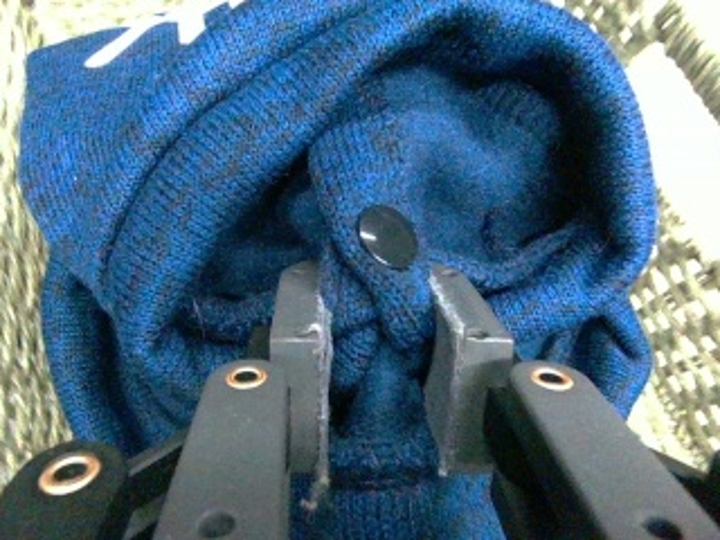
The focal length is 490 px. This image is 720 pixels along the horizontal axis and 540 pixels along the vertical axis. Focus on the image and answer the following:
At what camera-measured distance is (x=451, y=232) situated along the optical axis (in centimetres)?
10.1

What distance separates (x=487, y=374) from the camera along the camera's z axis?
0.077 m

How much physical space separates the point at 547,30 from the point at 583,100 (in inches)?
0.63

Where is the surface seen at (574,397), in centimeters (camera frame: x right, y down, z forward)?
(2.9, 1.7, 6.8)

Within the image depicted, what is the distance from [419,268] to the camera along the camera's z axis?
0.291 feet

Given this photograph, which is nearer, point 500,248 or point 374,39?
point 374,39

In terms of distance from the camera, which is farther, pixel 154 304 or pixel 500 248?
pixel 500 248

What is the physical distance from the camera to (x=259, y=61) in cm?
8.2

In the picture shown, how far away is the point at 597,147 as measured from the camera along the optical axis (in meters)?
0.099

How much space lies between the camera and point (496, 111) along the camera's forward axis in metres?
0.102

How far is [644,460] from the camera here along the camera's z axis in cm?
5.8

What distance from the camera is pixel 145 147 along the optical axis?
81 mm

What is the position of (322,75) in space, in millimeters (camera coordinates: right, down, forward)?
(-6, -33, 82)

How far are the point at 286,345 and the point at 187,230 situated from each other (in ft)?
0.092

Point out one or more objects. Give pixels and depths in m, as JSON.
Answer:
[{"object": "black snap button", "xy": [388, 237], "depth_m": 0.087}]

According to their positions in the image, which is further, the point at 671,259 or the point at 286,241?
the point at 671,259

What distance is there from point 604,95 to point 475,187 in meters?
0.028
